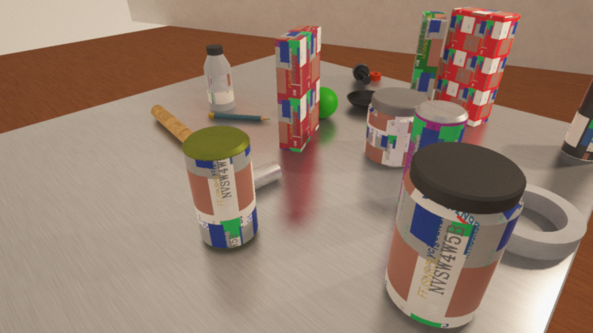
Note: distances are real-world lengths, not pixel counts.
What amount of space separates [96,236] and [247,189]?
195mm

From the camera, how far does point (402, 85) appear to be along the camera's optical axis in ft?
2.650

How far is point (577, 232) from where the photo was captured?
370mm

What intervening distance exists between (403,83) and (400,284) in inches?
24.14

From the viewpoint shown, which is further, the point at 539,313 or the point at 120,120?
the point at 120,120

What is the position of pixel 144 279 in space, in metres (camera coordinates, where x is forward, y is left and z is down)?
(0.355, 0.153, 0.114)

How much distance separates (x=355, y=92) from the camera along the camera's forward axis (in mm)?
732

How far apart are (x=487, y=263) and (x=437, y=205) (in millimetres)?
63

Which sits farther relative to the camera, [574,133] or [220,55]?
[220,55]

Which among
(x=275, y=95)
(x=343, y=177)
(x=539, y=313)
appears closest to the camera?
(x=539, y=313)

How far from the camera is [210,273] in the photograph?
360mm

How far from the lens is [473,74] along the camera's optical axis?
0.598 metres

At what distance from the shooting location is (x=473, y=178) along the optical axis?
248 millimetres

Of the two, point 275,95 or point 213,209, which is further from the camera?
point 275,95

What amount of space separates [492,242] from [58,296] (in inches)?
15.12

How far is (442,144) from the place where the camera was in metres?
0.289

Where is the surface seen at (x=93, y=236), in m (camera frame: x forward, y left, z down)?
(0.407, 0.234, 0.081)

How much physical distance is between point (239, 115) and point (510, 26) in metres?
0.469

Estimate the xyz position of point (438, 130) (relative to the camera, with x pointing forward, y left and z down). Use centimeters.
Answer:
(35.8, -14.4, -3.7)

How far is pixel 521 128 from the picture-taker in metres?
0.622

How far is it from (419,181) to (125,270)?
30.3cm

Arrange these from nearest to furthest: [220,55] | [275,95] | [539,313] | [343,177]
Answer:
[539,313], [343,177], [220,55], [275,95]

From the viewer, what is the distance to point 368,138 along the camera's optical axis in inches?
20.64
